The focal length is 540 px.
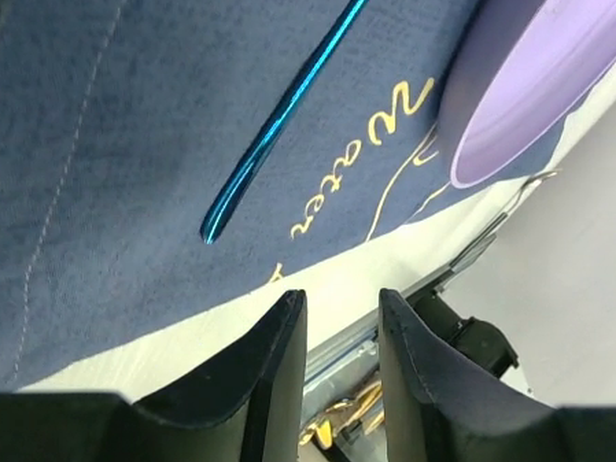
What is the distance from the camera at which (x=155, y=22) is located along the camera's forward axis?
99 mm

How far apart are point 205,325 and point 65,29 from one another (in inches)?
6.88

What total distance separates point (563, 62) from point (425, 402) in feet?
0.983

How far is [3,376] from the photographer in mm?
141

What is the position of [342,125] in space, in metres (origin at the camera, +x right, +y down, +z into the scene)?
(0.012, -0.037, 0.186)

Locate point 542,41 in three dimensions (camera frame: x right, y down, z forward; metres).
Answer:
(0.123, -0.099, 0.273)

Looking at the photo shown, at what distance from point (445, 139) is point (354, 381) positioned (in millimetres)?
843

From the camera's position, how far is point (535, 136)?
0.318 metres

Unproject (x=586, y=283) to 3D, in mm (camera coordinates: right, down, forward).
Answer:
(491, 92, 914)

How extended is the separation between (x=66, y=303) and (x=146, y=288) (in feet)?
0.097

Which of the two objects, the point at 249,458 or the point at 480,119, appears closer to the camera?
the point at 249,458

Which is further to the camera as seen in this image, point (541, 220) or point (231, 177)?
point (541, 220)

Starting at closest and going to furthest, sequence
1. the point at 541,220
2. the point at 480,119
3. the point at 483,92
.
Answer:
the point at 483,92 < the point at 480,119 < the point at 541,220

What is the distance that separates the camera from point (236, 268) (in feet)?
0.691

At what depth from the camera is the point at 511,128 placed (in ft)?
1.007

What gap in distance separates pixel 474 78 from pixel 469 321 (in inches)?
23.89

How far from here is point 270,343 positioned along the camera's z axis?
10.3cm

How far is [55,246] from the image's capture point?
125 millimetres

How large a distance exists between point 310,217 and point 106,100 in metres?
0.134

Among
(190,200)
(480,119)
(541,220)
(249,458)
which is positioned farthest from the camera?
(541,220)

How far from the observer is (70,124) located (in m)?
0.103

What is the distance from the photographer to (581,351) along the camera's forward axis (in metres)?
0.941

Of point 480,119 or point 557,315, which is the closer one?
point 480,119
